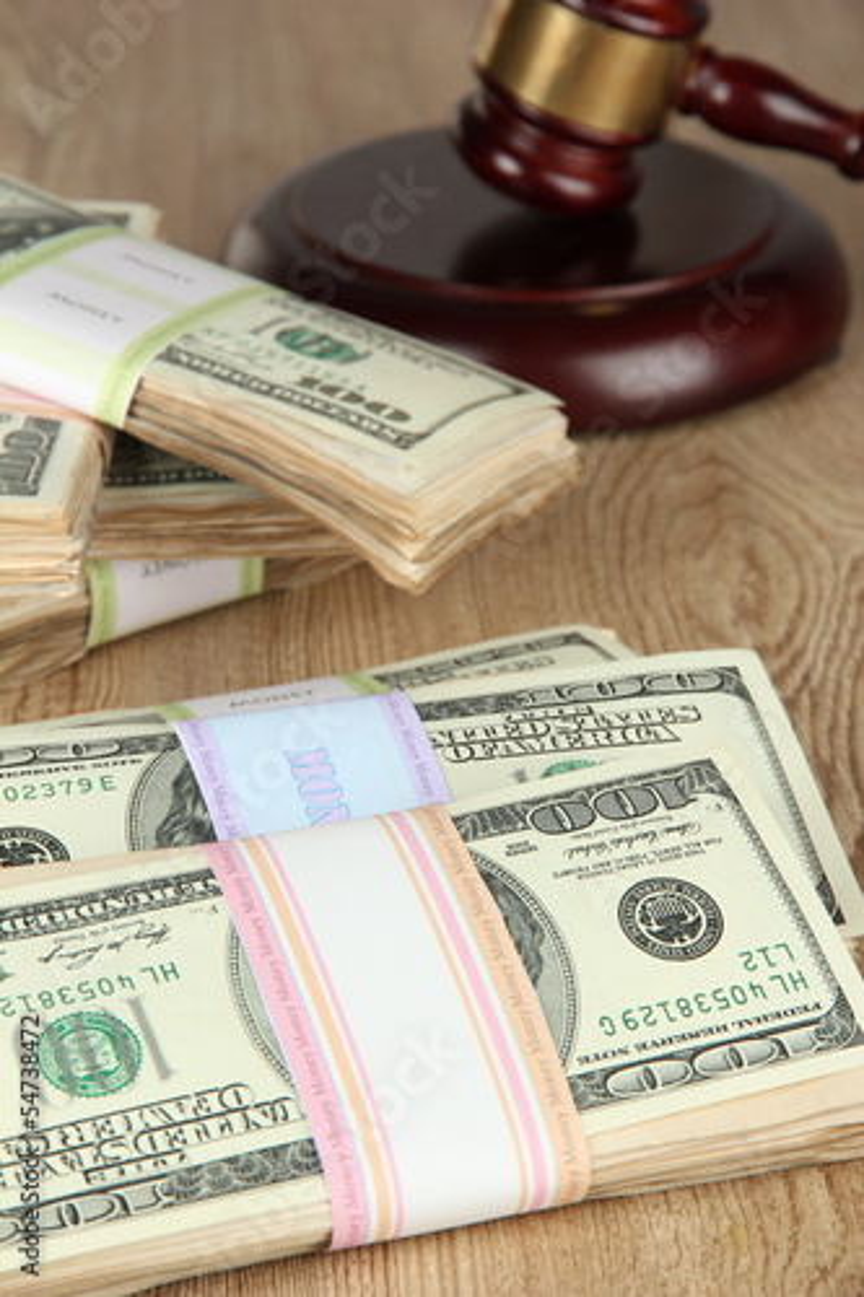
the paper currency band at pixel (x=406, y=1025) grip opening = 4 cm
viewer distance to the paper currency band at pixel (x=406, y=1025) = 41 cm
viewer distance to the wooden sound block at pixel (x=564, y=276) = 63 cm
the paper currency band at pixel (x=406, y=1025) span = 6 cm
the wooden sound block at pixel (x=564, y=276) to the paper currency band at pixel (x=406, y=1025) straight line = 26 cm
